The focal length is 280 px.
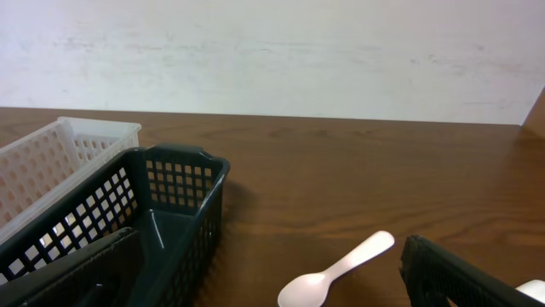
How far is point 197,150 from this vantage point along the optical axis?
11.83 inches

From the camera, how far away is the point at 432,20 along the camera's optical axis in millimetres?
510

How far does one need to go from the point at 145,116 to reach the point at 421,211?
0.552 metres

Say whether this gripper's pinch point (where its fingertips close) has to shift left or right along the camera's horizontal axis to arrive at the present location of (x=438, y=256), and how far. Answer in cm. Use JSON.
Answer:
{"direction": "right", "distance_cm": 4.7}

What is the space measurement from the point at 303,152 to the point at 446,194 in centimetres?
22.4

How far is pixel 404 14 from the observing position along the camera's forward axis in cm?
50.7

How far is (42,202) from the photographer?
0.225m

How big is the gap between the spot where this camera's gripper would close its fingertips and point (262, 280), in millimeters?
197

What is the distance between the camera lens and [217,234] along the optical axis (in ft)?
0.999

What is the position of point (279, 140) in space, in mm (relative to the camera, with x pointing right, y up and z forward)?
(18, 23, 522)

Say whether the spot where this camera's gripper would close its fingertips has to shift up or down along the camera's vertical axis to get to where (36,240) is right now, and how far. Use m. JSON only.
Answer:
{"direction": "down", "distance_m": 0.033}

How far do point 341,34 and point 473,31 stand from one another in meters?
0.249

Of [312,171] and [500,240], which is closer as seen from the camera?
[500,240]

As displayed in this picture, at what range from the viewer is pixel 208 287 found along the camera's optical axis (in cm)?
26.1

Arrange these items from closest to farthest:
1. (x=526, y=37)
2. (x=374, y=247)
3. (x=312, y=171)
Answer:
(x=374, y=247) < (x=312, y=171) < (x=526, y=37)

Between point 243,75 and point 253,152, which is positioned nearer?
point 253,152

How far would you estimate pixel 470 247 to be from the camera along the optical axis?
30.9 cm

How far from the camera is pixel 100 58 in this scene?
0.565 metres

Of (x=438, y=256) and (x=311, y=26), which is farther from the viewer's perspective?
(x=311, y=26)

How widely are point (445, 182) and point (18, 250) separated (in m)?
0.499

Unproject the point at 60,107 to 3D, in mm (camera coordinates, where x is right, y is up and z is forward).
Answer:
(-481, 104, 627)

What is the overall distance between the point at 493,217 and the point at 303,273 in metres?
0.268

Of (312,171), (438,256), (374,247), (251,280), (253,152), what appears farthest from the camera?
(253,152)

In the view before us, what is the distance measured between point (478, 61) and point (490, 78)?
0.050m

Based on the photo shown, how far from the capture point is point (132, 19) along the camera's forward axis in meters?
0.522

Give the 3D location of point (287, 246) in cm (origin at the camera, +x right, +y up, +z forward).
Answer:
(1.9, -10.4, 30.7)

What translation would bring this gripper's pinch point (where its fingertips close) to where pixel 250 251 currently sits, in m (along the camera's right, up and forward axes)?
(-0.021, -0.073, 0.204)
